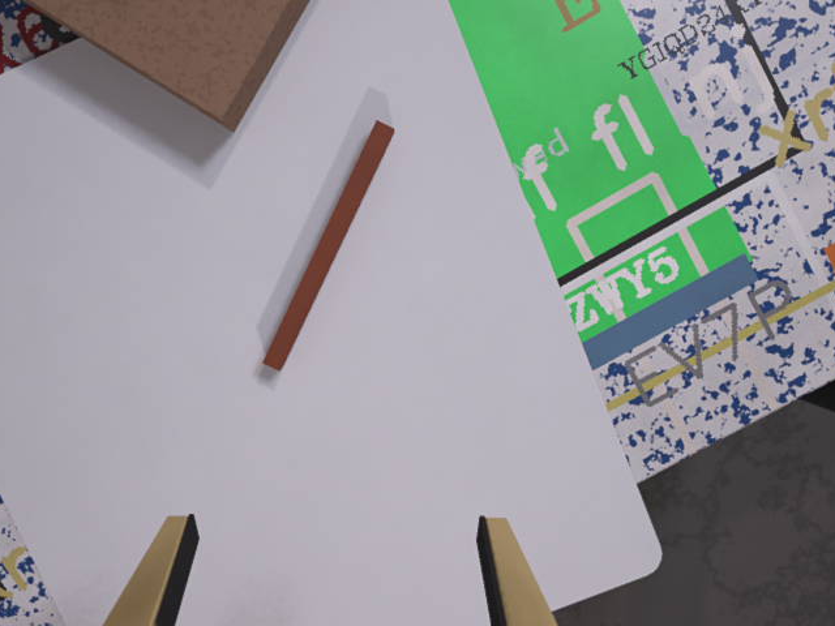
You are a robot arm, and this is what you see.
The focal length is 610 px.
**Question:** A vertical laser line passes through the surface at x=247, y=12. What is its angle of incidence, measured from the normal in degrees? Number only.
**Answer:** 0

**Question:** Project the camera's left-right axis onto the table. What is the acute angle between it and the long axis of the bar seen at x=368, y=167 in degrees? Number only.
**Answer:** 64

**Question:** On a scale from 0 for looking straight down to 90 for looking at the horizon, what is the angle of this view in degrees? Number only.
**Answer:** 8

